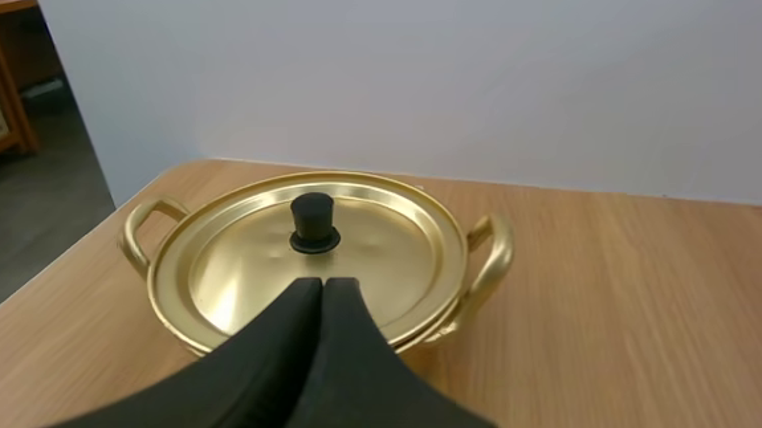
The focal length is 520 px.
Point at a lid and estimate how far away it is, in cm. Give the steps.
Pixel: (370, 229)
Edge pixels: (152, 265), (466, 255)
Size in pixels = √((466 − 152)² + (265 − 255)²) = 314 px
Real size ≈ 15.7 cm
Depth = focal length × real size ÷ size in pixels = 520 × 15.7 ÷ 314 = 26.0 cm
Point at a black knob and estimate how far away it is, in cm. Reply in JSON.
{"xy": [306, 217], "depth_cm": 24.9}
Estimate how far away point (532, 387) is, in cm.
28.5
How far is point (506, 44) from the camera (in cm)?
42.3
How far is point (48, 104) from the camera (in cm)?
299.5
